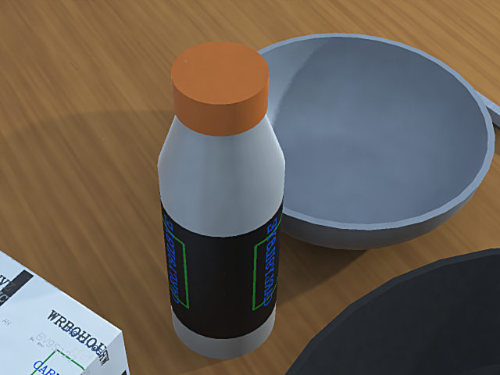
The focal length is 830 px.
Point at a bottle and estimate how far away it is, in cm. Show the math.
Position in the image: (222, 201)
Opposite edges: (160, 200), (283, 200)
Span in pixels = 283 − 160 = 123 px
Actual span ≈ 4.2 cm
Distance = focal length × actual span / span in pixels = 830 × 4.2 / 123 = 28.3 cm
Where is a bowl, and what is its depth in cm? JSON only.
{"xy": [373, 139], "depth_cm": 41.5}
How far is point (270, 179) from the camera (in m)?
0.270
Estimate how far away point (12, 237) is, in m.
0.375
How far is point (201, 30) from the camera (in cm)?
48.1
